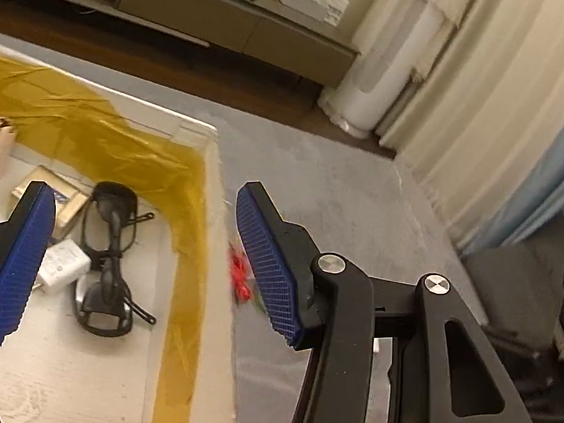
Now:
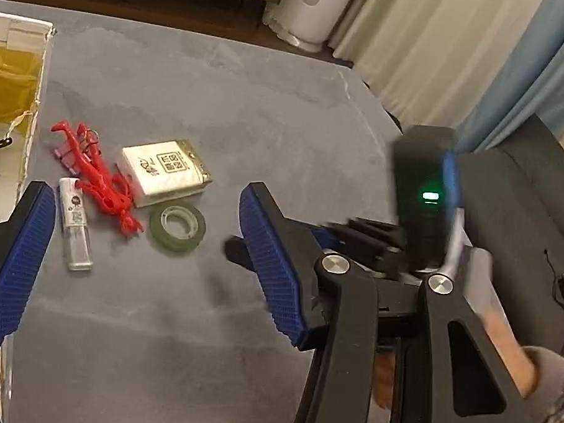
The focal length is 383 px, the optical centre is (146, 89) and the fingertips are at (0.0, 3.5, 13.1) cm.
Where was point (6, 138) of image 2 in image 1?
[149, 213]
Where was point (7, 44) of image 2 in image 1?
[173, 138]
